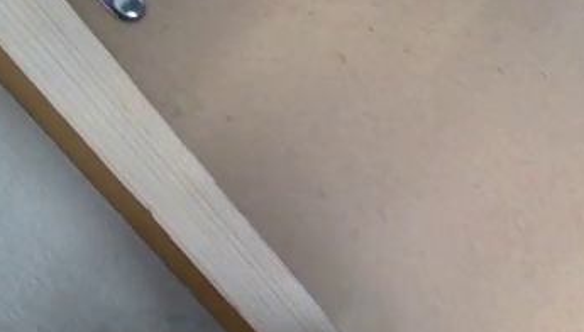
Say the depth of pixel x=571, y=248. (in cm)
About 21.1 centimetres.
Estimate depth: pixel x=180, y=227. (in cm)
About 14.9 centimetres from the camera.
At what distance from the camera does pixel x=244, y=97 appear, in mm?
174 millimetres from the camera.
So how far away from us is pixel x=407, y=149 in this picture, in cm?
The depth is 19.3 centimetres.
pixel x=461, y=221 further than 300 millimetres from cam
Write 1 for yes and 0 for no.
0
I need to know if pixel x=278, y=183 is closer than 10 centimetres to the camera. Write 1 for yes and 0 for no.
0
